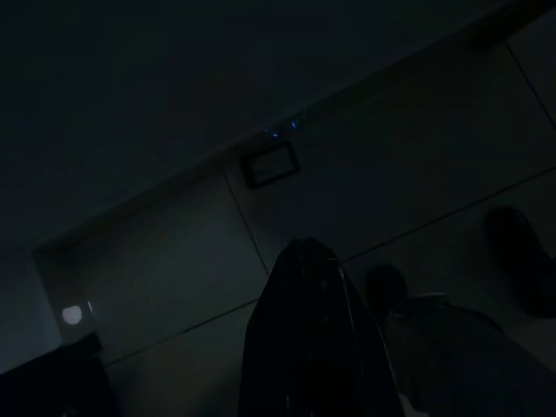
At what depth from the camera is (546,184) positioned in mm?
600

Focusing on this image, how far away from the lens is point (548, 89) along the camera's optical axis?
605 mm

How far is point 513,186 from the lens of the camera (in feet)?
1.990

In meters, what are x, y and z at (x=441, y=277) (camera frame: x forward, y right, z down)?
(0.616, 0.294, 0.123)

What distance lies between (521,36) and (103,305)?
0.942 meters

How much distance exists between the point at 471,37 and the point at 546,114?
19.0cm

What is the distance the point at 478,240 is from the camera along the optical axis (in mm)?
612

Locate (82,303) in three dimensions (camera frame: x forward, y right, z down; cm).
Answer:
(69.9, -39.3, 19.2)

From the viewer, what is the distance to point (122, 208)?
2.123 feet

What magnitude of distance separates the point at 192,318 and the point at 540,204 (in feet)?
2.188

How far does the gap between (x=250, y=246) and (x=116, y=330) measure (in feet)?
1.068

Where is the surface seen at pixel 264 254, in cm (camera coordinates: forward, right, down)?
(65.6, -2.4, 8.7)

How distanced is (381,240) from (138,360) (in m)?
0.528

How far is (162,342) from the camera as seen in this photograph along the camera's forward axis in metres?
0.681

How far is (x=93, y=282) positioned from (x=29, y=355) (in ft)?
0.545

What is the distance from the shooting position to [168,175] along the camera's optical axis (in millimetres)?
585

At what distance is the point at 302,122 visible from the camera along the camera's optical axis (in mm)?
615

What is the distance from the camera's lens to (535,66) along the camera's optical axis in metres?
0.610
